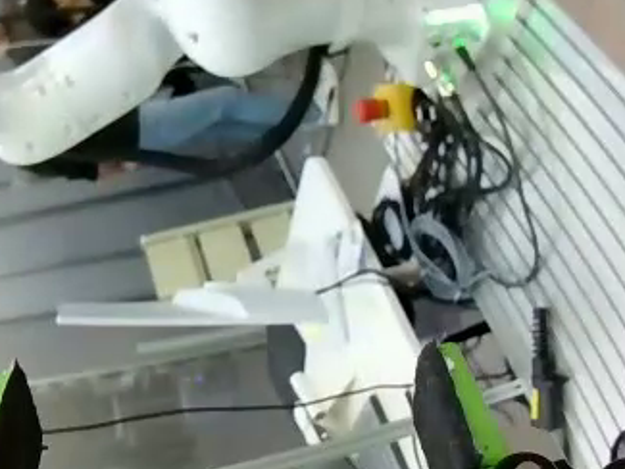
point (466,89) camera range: 89 cm
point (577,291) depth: 78 cm
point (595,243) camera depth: 74 cm
